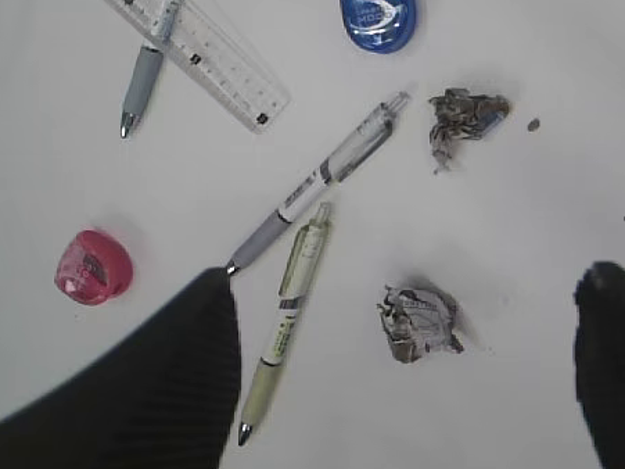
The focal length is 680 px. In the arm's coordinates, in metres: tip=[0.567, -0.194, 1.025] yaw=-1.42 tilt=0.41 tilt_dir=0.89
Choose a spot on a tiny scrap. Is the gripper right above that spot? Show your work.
Tiny scrap: at (467, 115)
Going straight down, the gripper lands at: (524, 134)
Gap right in the image: about -0.027 m
Gap up in the image: about 0.010 m
Image right, in the arm's axes = (cos(yaw), sin(yaw)) = (cos(-1.42), sin(-1.42)) = (0.150, -0.989)
Image up, in the arm's axes = (-sin(yaw), cos(yaw)) = (0.989, 0.150)
Move = gap right * image right + gap up * image up = -0.027 * (0.150, -0.989) + 0.010 * (0.989, 0.150) = (0.006, 0.028) m
Target = tip + move = (0.567, -0.194) + (0.006, 0.028) = (0.573, -0.166) m
Length of the move = sqrt(0.006^2 + 0.028^2) = 0.029 m
Lined up (within 0.02 m)? 0.029 >= 0.02, so no
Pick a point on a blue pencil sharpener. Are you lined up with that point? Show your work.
Blue pencil sharpener: at (377, 4)
Going straight down, the gripper lands at: (524, 134)
Gap right in the image: about -0.073 m
Gap up in the image: about 0.065 m
Image right, in the arm's axes = (cos(yaw), sin(yaw)) = (cos(-1.42), sin(-1.42)) = (0.150, -0.989)
Image up, in the arm's axes = (-sin(yaw), cos(yaw)) = (0.989, 0.150)
Move = gap right * image right + gap up * image up = -0.073 * (0.150, -0.989) + 0.065 * (0.989, 0.150) = (0.053, 0.082) m
Target = tip + move = (0.567, -0.194) + (0.053, 0.082) = (0.620, -0.112) m
Length of the move = sqrt(0.053^2 + 0.082^2) = 0.098 m
Lined up (within 0.02 m)? 0.098 >= 0.02, so no
